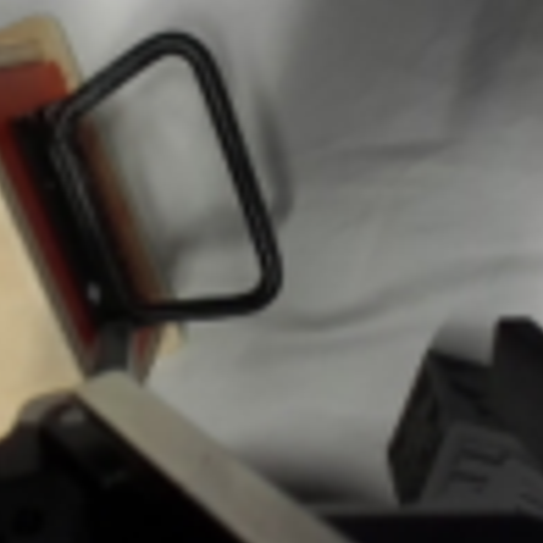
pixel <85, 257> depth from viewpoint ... 0.226 metres
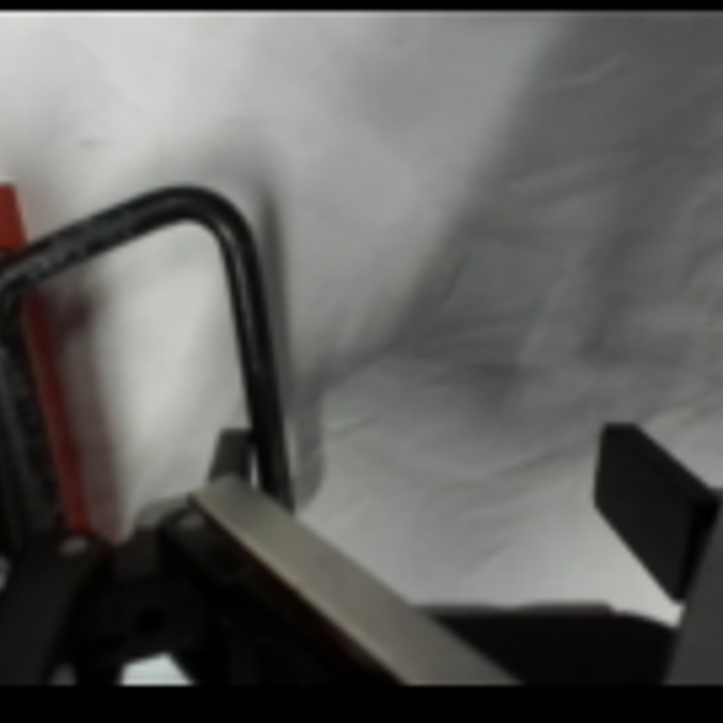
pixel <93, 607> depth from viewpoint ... 0.094 metres
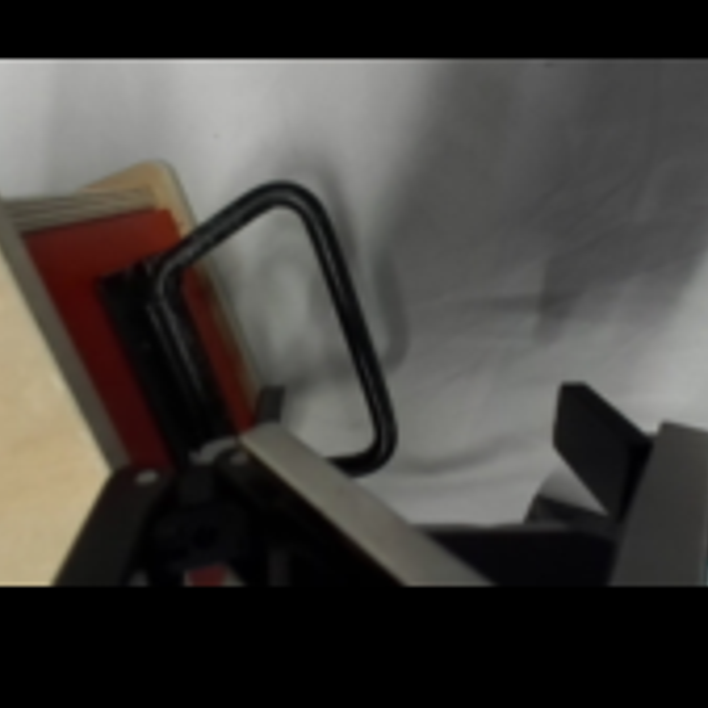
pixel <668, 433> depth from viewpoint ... 0.109 metres
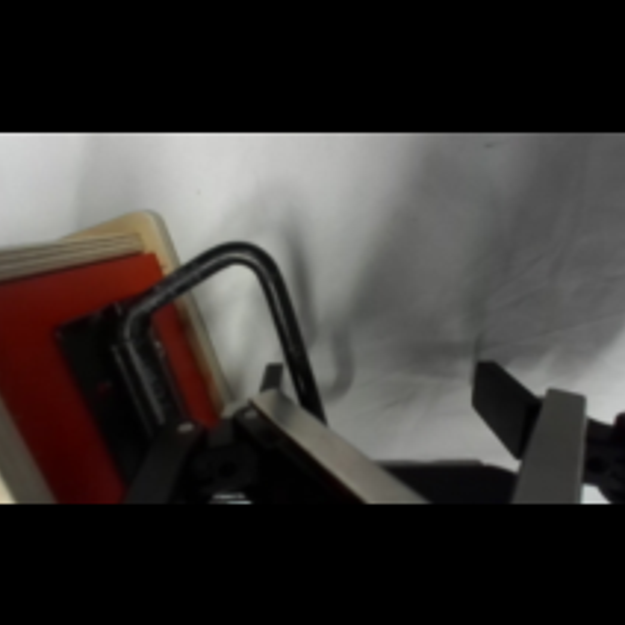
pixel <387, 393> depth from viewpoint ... 0.174 metres
